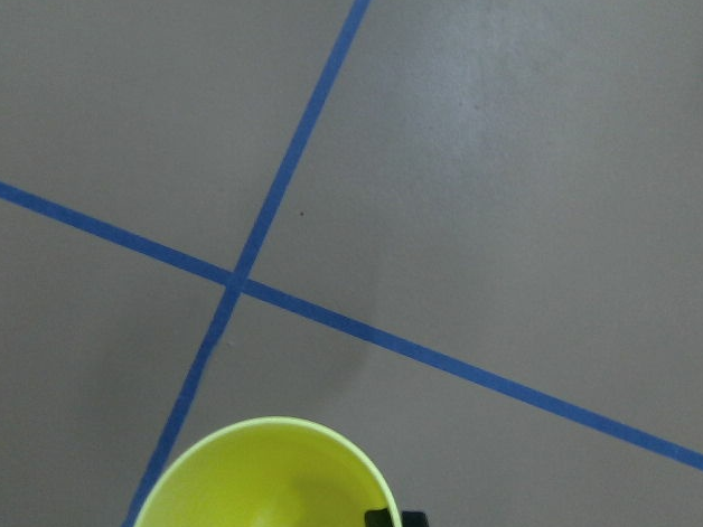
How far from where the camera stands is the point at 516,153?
0.350 m

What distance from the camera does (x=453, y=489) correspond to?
1.088 feet

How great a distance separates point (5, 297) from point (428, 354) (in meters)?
0.270

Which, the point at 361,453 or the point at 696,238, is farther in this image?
the point at 696,238

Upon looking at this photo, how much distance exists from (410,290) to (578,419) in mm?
139

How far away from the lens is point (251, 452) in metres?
0.191

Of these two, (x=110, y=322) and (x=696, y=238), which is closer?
(x=110, y=322)

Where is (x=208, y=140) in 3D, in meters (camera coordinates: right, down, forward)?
(-0.093, -0.081, 0.338)

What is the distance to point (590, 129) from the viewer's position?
355 mm

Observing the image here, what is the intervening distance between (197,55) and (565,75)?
0.251 meters

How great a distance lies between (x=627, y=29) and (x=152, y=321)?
1.247 ft

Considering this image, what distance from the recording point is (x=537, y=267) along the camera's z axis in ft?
1.133

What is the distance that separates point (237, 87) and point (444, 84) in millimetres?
139

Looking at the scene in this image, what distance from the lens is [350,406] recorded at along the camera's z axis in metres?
0.331

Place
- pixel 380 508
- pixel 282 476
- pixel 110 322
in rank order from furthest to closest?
pixel 110 322 → pixel 282 476 → pixel 380 508

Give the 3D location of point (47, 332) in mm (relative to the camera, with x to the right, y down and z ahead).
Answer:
(-190, 43, 322)

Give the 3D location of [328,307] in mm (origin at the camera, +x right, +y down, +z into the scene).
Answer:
(-15, 28, 335)

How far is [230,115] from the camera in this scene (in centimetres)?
34.0

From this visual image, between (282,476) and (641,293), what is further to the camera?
(641,293)

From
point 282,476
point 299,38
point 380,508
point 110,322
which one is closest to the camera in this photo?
point 380,508

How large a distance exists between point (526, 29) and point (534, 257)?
15.9 centimetres

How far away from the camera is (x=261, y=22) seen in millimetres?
346

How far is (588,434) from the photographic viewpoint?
34.0 centimetres
